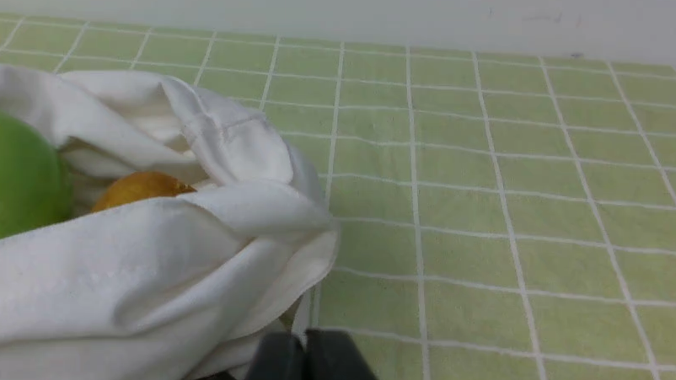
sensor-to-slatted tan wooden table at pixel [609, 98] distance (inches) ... slatted tan wooden table not visible
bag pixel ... [5, 329]
